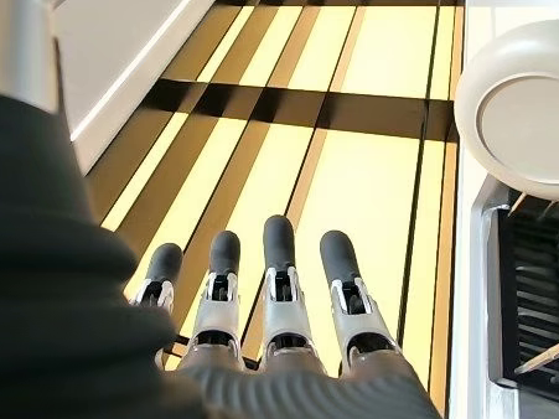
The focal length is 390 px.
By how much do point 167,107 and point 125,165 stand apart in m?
0.227

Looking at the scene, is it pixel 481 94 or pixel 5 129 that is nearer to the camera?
pixel 5 129

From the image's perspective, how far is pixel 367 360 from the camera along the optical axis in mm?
97

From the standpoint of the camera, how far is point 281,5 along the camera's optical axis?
1206mm

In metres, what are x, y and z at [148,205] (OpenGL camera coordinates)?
(-0.300, 0.008, -0.854)

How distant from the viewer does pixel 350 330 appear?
0.107 m

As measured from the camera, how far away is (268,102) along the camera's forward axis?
3.101 ft

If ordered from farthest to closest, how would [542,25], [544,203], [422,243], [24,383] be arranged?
1. [422,243]
2. [544,203]
3. [542,25]
4. [24,383]

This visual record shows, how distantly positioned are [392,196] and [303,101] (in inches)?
12.30

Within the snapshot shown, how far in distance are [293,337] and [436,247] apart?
2.168ft

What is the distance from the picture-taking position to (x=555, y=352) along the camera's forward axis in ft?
1.164

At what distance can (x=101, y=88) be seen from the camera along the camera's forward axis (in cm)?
83.3

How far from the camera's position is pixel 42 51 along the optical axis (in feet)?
0.190

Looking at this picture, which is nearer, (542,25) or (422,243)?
(542,25)

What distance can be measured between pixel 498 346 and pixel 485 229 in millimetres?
153

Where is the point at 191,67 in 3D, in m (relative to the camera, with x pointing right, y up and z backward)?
(-0.253, 0.406, -1.063)

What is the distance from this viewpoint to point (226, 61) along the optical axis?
1071 millimetres

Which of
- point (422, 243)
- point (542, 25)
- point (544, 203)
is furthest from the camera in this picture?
point (422, 243)

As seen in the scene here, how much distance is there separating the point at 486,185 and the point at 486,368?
0.216 meters

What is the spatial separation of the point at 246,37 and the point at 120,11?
0.392 meters

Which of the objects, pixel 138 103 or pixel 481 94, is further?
pixel 138 103

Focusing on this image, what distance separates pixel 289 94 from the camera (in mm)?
917

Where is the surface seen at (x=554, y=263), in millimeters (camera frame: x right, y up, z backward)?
(291, -55, -461)
